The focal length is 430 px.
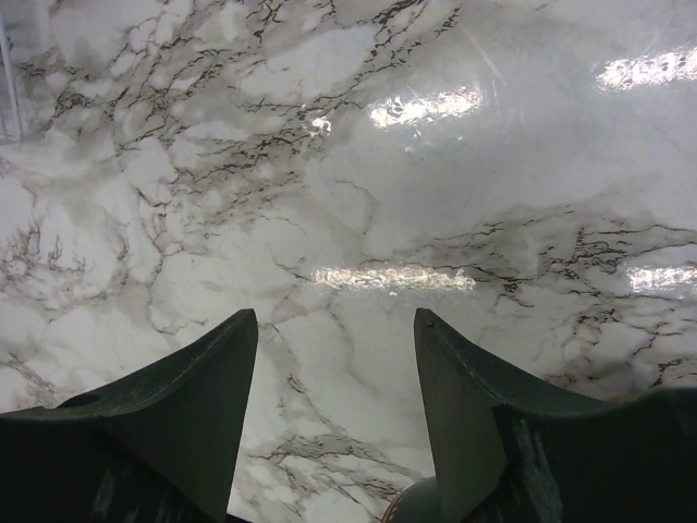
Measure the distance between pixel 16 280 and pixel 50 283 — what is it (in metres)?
0.05

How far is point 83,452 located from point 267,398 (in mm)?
223

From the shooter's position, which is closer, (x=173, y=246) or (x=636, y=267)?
(x=636, y=267)

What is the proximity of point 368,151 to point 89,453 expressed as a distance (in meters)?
0.16

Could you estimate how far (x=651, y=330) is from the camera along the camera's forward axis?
161mm

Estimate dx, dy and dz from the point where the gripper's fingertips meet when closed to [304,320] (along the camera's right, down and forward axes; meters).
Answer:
(-0.020, 0.012, 0.087)

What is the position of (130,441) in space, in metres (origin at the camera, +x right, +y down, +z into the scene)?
(-0.033, 0.026, 0.063)

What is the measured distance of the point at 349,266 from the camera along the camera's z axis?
8.41 inches

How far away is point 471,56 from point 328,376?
17.2 cm

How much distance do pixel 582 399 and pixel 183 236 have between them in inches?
9.43

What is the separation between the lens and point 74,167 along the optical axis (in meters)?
0.29

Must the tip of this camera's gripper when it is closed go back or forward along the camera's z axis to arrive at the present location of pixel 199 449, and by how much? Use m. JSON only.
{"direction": "back", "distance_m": 0.058}

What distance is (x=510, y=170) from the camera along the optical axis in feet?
0.55

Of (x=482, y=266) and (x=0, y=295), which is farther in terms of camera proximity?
(x=0, y=295)

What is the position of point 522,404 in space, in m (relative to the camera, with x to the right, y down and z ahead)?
(0.027, 0.022, 0.067)

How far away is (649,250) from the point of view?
15.4 centimetres

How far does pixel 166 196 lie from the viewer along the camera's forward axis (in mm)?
259

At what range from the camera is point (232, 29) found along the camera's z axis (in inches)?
8.17

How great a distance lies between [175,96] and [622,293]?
0.24 m

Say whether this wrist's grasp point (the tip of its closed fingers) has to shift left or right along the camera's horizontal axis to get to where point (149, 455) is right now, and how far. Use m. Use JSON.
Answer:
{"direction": "left", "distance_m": 0.027}

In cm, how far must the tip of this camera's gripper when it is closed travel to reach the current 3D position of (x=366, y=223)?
6.8

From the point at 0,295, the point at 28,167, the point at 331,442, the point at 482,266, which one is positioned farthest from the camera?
the point at 0,295

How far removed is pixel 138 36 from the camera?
235 mm

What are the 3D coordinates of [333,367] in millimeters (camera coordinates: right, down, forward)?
(-10, 57, 235)

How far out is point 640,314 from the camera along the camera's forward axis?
6.33 inches

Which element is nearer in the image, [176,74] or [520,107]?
[520,107]

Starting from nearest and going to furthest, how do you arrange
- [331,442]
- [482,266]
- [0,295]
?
[482,266], [331,442], [0,295]
